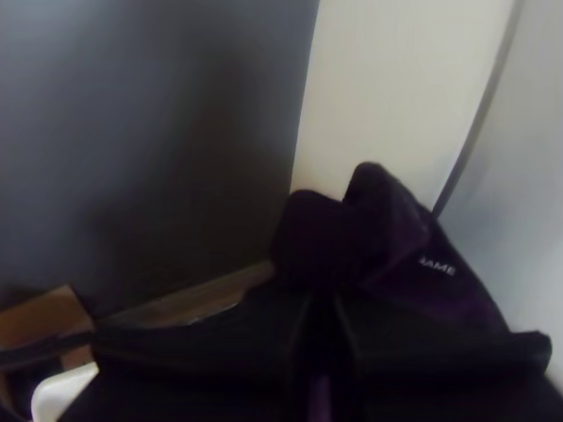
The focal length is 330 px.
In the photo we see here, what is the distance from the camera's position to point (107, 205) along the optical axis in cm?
90.4

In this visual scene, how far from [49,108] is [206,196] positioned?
59.3cm

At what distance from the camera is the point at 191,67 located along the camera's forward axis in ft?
2.612

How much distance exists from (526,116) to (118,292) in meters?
1.343

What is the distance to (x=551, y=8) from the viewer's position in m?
0.300

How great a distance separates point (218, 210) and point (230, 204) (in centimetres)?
4.9

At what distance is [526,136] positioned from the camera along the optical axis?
42.6cm

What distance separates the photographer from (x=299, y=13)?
2.736ft

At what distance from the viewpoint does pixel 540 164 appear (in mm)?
414

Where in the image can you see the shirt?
[352,236]

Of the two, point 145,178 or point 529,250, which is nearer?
point 529,250

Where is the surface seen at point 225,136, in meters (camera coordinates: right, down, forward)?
(-0.176, -0.231, 0.984)

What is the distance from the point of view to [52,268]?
90.9 centimetres

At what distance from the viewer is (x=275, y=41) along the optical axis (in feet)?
2.832

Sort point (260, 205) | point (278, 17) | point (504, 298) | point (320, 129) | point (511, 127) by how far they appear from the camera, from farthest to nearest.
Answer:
point (260, 205) > point (320, 129) > point (278, 17) > point (504, 298) > point (511, 127)

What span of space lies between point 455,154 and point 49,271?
1250 millimetres

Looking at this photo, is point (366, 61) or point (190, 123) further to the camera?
point (190, 123)

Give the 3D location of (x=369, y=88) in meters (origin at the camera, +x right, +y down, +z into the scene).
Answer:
(0.215, -0.309, 0.752)
